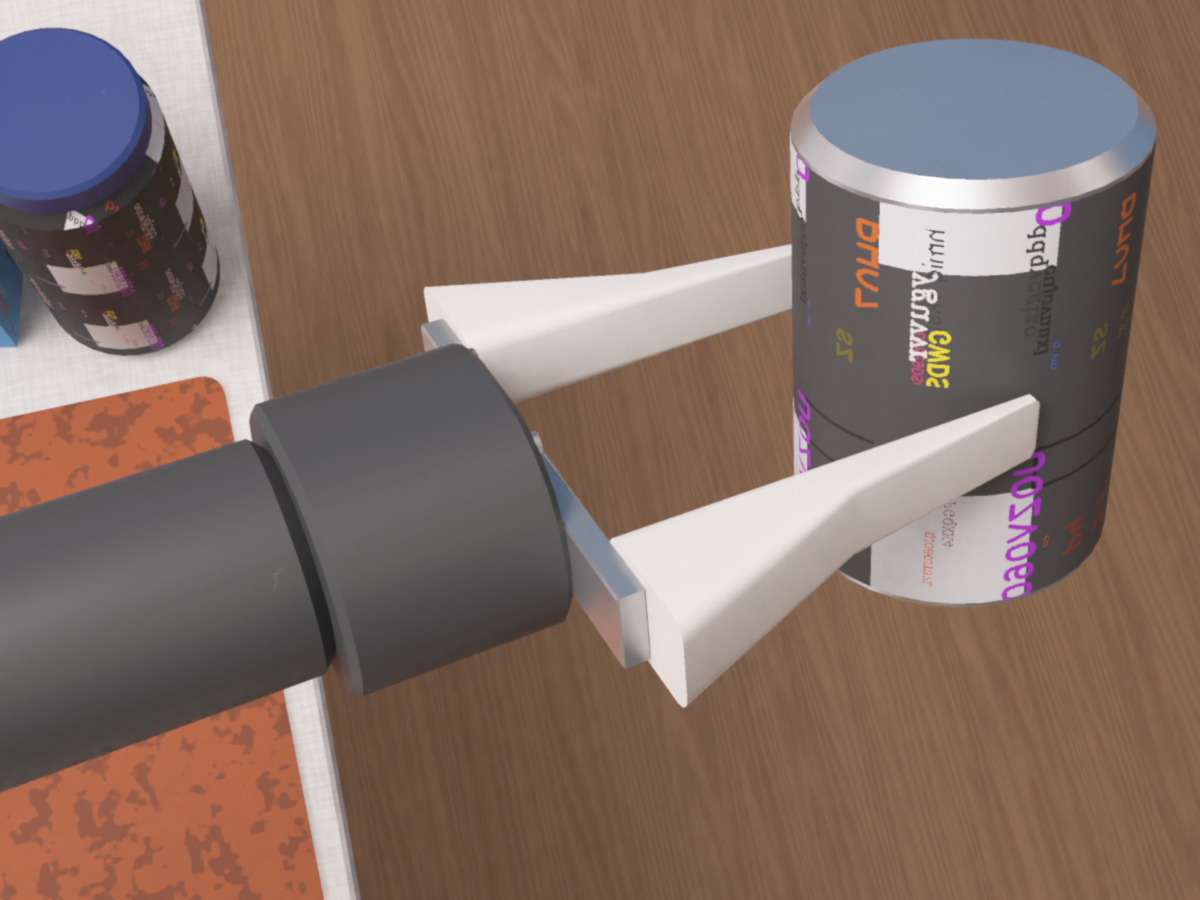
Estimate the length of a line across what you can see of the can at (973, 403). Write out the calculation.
Physical size ~ 12.6 cm
Edges: (973, 39), (973, 606)
Apparent size = 606 - 39 = 567 px
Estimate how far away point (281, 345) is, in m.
1.613
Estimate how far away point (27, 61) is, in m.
0.594
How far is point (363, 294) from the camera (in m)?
1.634
